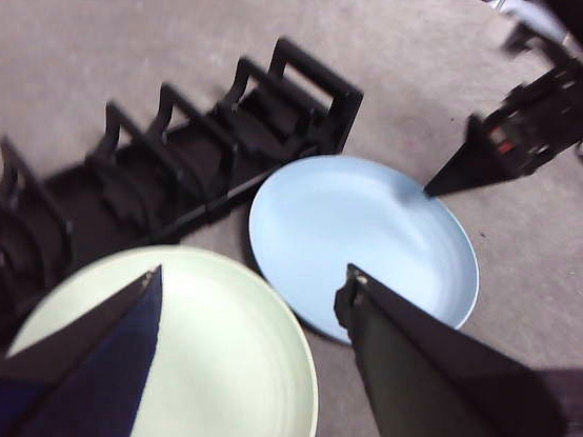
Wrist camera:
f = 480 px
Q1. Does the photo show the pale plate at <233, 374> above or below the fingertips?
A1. In the photo, the pale plate at <233, 374> is below the fingertips.

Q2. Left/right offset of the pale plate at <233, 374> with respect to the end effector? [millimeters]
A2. Roughly 15 mm to the left.

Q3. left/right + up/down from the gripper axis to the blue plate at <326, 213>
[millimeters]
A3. The gripper should go 71 mm to the right and 117 mm down.

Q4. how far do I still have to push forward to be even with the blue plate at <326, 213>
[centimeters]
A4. 31.2 cm from the fingertips.

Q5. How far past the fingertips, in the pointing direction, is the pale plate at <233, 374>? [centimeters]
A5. The pale plate at <233, 374> is 15.8 cm ahead.

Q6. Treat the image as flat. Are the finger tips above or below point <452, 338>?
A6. In the image, the finger tips are above point <452, 338>.

